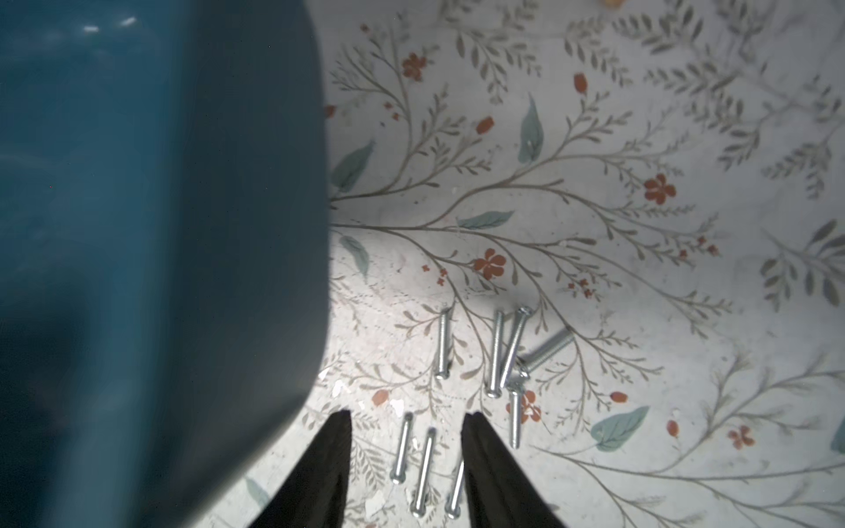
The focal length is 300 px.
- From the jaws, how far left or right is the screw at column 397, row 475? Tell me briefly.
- Around 9 millimetres to the left.
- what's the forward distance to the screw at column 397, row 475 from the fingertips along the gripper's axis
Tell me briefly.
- 38 millimetres.
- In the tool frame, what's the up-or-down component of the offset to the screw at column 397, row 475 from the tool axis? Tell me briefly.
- Nudge it 92 millimetres down.
